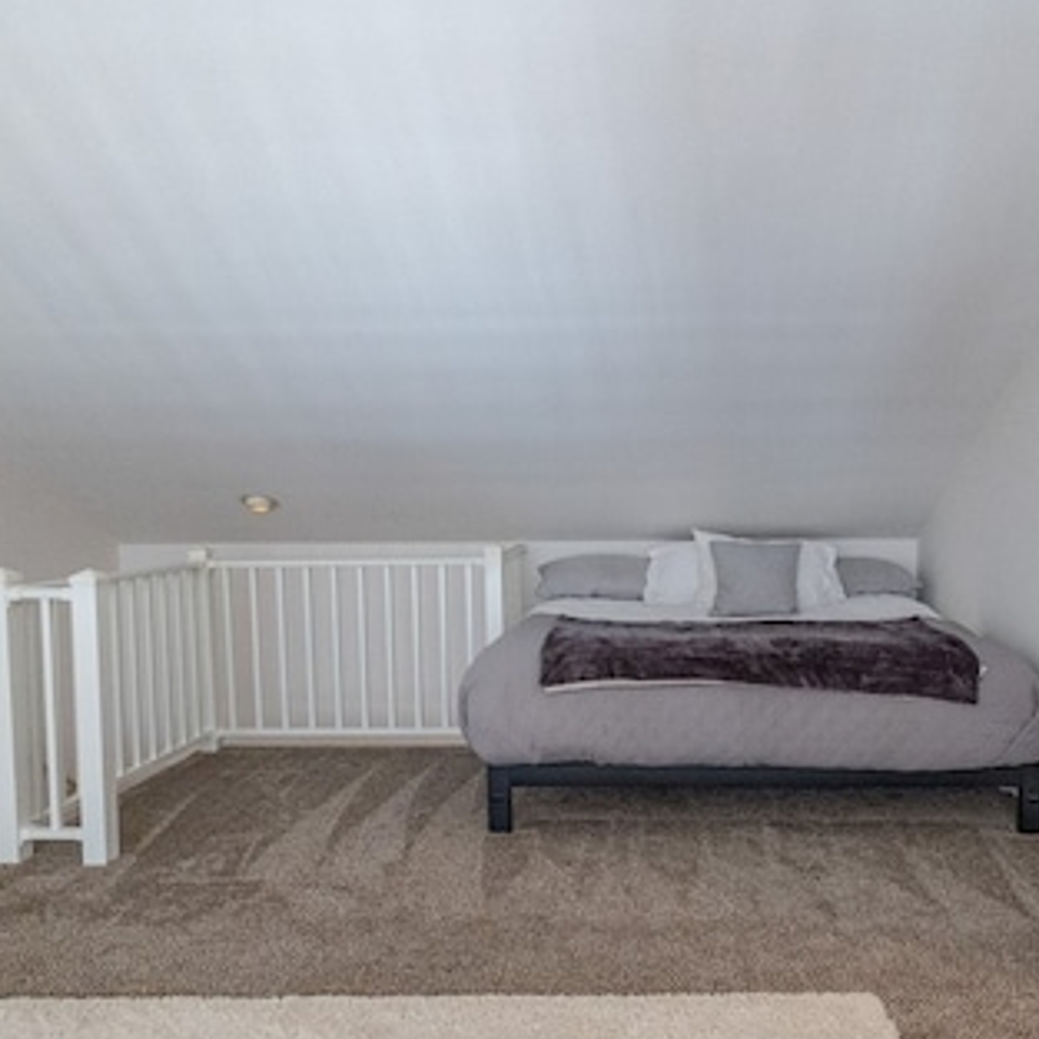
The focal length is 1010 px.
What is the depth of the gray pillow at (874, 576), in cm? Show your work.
Edges: (838, 575), (918, 578)
Physical size ≈ 33.8 cm
Size in pixels = √((918 − 838)² + (578 − 575)²) = 80 px
Distance from the camera = focal length × physical size ÷ size in pixels = 1010 × 33.8 ÷ 80 = 426.7 cm
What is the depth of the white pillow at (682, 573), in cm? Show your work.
Edges: (643, 586), (716, 586)
Physical size ≈ 30.4 cm
Size in pixels = 716 − 643 = 73 px
Distance from the camera = focal length × physical size ÷ size in pixels = 1010 × 30.4 ÷ 73 = 420.6 cm
